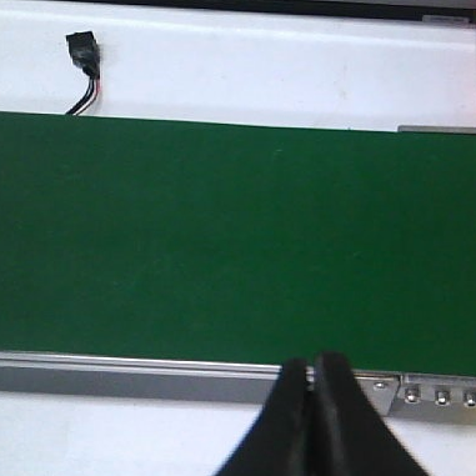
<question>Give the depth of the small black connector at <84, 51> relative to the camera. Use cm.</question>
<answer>47.6</answer>
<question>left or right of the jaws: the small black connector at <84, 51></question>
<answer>left</answer>
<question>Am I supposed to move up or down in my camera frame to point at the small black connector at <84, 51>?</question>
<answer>up</answer>
